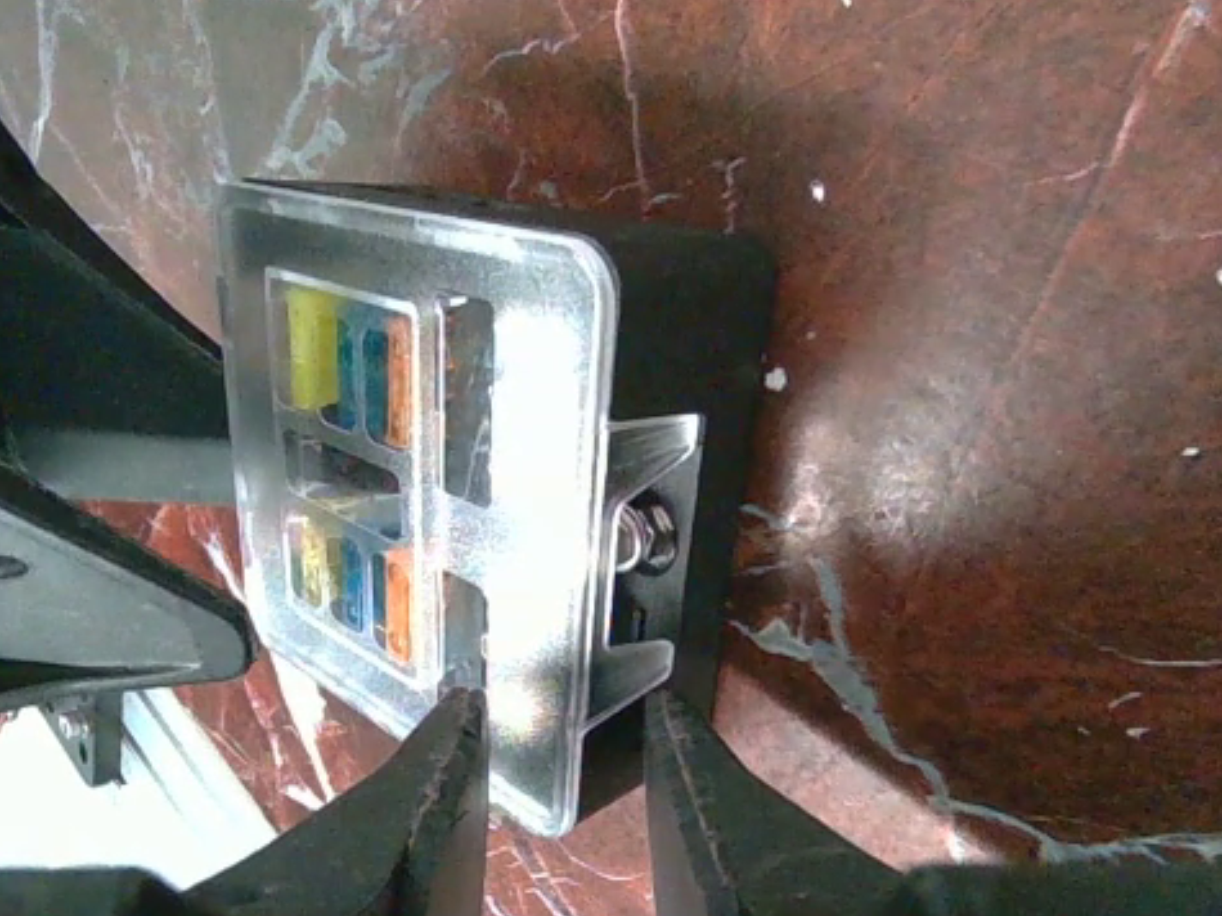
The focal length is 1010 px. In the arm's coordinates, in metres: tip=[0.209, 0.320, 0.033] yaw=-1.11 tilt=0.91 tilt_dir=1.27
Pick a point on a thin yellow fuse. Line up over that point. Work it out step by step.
Thin yellow fuse: at (312, 310)
Going straight down, the gripper lands at: (662, 658)
Offset right in the image ≈ -0.039 m
Offset up in the image ≈ 0.056 m
Image right, in the arm's axes = (cos(yaw), sin(yaw)) = (cos(-1.11), sin(-1.11)) = (0.445, -0.896)
Image up, in the arm's axes = (-sin(yaw), cos(yaw)) = (0.896, 0.445)
Move = offset right × image right + offset up × image up = -0.039 × (0.445, -0.896) + 0.056 × (0.896, 0.445) = (0.033, 0.060) m
Target = tip + move = (0.209, 0.320) + (0.033, 0.060) = (0.242, 0.380) m
Length of the move = √(0.033² + 0.060²) = 0.068 m
Lined up before moving (within 0.02 m)? 0.068 ≥ 0.02, so no
